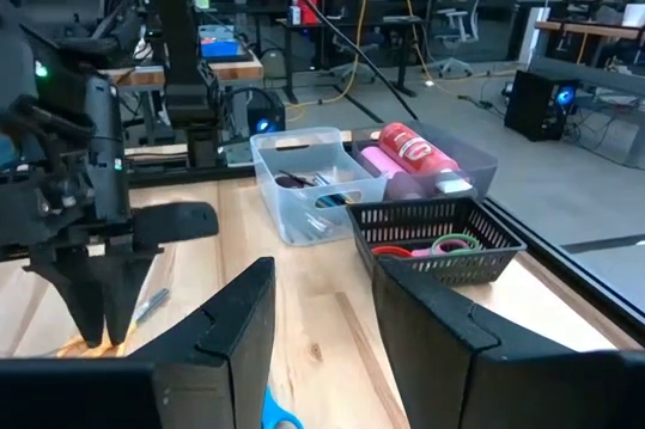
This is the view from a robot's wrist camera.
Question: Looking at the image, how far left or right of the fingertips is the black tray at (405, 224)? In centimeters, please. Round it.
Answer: right 12 cm

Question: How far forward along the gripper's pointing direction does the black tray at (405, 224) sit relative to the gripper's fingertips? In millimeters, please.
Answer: 342 mm

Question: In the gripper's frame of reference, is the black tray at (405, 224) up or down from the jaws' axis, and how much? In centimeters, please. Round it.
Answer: down 12 cm

